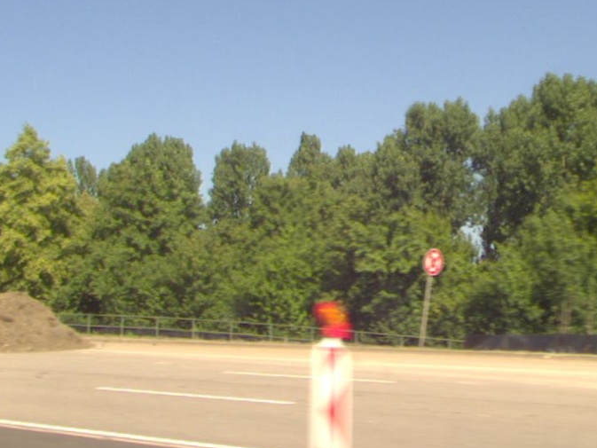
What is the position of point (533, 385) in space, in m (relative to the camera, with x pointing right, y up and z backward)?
(4.49, -2.96, -16.30)

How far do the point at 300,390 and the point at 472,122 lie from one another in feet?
192

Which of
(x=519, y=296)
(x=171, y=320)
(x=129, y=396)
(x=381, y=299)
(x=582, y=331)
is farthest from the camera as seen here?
(x=171, y=320)

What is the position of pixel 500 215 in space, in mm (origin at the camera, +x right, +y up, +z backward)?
(15724, 632, -67196)

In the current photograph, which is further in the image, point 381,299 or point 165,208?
point 165,208

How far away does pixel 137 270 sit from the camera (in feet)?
137

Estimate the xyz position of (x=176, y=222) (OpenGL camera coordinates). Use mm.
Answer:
(-6188, 64, -44798)

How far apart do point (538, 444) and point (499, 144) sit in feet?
190

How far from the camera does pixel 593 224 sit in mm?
33802

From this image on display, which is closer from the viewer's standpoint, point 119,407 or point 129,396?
point 119,407

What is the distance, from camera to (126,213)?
150 feet

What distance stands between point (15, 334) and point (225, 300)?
1498 cm

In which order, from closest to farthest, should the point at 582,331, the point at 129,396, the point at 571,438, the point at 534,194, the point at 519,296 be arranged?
the point at 571,438, the point at 129,396, the point at 582,331, the point at 519,296, the point at 534,194

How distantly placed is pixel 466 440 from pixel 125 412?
17.1ft

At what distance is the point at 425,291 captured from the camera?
35837mm

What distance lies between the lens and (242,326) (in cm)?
4102

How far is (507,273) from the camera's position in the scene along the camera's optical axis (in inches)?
1312

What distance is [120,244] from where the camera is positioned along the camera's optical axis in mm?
45040

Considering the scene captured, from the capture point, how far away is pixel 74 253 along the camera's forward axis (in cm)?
4856

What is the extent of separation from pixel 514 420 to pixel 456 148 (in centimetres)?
6345

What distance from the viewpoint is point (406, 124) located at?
234 ft

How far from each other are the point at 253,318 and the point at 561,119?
28.8 meters

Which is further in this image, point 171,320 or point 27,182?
point 27,182
